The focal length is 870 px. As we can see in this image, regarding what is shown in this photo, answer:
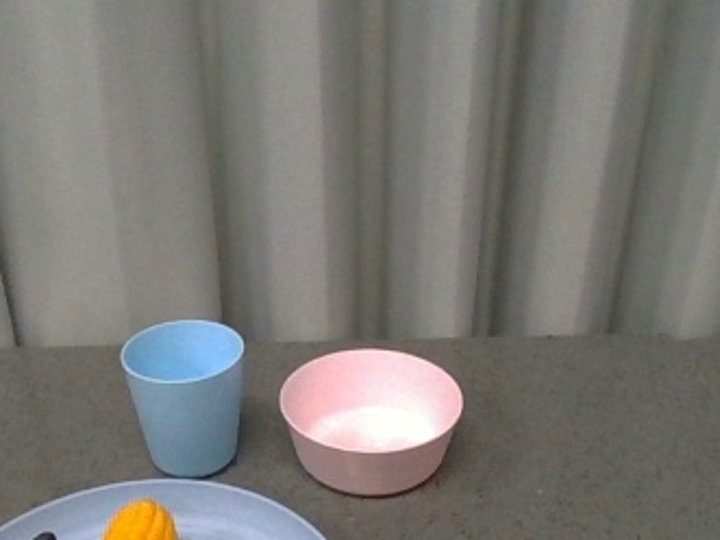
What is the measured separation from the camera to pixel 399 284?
0.75 metres

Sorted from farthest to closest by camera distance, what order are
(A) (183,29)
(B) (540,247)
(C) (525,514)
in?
1. (B) (540,247)
2. (A) (183,29)
3. (C) (525,514)

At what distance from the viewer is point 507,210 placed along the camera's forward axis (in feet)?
2.39

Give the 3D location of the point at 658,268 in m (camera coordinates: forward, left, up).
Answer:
(0.753, -0.254, 0.000)

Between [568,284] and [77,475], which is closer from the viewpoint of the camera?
[77,475]

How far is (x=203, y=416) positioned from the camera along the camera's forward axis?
529 mm

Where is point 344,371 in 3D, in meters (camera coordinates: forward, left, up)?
(0.612, 0.011, -0.072)

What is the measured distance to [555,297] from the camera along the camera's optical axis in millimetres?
740

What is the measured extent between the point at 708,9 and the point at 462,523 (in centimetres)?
42.0

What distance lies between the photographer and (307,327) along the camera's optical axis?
735 millimetres

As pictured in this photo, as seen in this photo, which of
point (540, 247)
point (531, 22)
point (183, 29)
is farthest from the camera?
point (540, 247)

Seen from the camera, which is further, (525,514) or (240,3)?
(240,3)

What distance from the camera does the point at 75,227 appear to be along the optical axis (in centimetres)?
67.4

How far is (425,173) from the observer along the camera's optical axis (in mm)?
696

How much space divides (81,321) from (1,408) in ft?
0.36

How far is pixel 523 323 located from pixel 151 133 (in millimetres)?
348

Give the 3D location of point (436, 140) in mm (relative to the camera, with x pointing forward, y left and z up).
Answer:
(681, -58, 98)

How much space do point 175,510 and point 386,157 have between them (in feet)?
1.10

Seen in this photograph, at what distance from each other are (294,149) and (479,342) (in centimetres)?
22.5

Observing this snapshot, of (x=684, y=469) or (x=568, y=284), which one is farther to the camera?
(x=568, y=284)

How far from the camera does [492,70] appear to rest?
659mm

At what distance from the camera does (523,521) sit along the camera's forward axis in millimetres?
520

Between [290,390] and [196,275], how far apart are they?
173 millimetres
